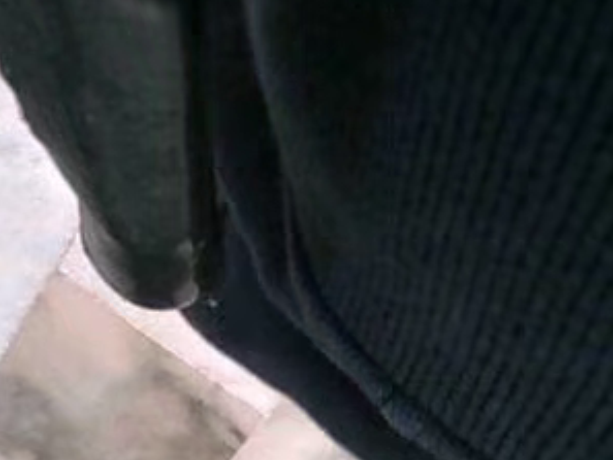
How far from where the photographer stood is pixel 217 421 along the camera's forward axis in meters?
0.95

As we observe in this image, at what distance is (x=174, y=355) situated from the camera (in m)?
0.90

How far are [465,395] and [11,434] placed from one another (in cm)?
93.8

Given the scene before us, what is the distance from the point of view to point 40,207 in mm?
808

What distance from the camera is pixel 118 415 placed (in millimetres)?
920

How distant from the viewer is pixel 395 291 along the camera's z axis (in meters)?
0.07

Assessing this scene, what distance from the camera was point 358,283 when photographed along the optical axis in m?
0.07

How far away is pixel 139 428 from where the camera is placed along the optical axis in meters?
0.93

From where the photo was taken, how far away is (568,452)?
6.2 cm

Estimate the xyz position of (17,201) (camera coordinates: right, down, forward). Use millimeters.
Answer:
(-284, -28, 802)

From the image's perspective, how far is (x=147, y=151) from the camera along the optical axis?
0.215 feet

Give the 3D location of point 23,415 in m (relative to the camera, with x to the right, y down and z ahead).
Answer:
(-0.322, 0.210, 0.899)

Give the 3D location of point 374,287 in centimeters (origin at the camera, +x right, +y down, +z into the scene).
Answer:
(0.6, 0.5, 6.9)
